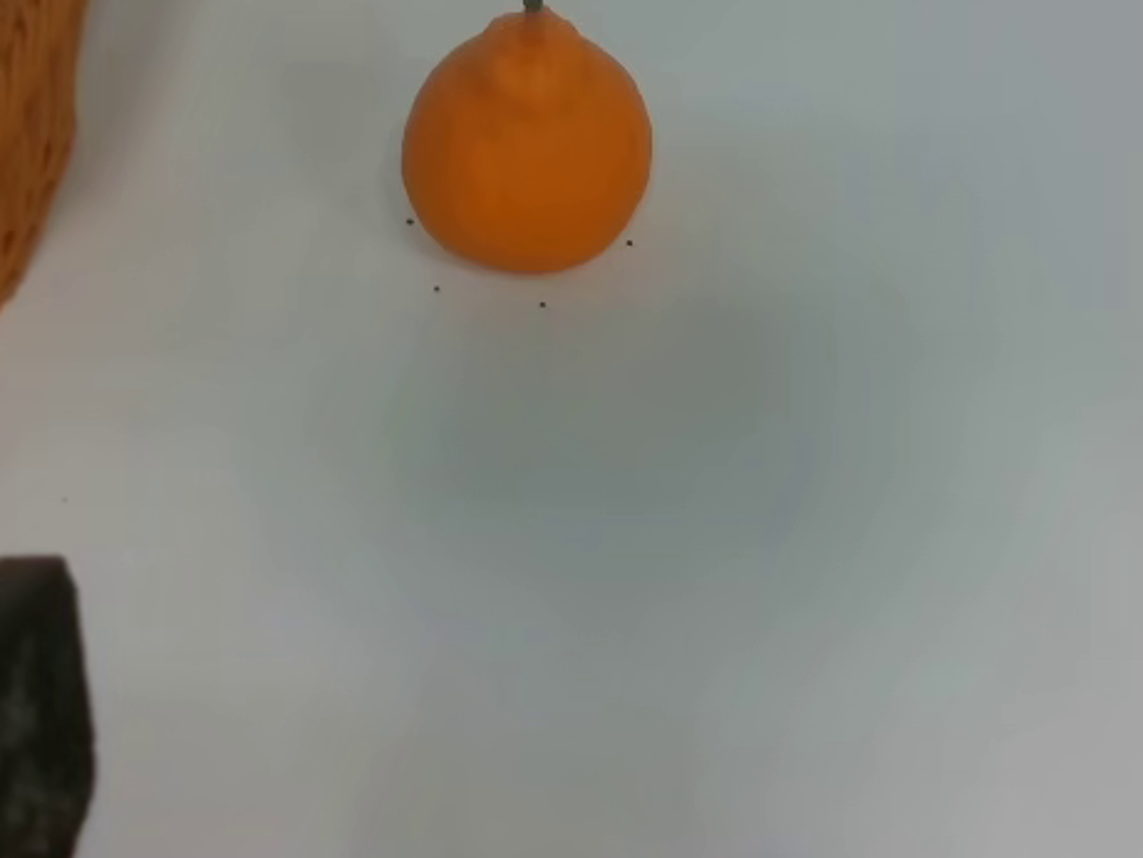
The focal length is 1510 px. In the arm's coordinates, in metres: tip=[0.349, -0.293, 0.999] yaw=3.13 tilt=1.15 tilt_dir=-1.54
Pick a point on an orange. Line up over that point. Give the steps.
Orange: pixel (526, 147)
Going straight down, the gripper lands: below the picture
Offset right in the picture ≈ -0.033 m
Offset up in the picture ≈ 0.278 m
Picture right, in the arm's axes = (cos(yaw), sin(yaw)) = (cos(3.13), sin(3.13)) = (-1.000, 0.012)
Picture up, in the arm's axes = (-sin(yaw), cos(yaw)) = (-0.012, -1.000)
Move = offset right · picture right + offset up · picture up = -0.033 · (-1.000, 0.012) + 0.278 · (-0.012, -1.000) = (0.030, -0.278) m
New position = tip + move = (0.349, -0.293) + (0.030, -0.278) = (0.379, -0.571) m
Distance to move = √(0.030² + (-0.278)²) = 0.280 m
Lined up before moving (within 0.02 m)? 0.280 ≥ 0.02, so no
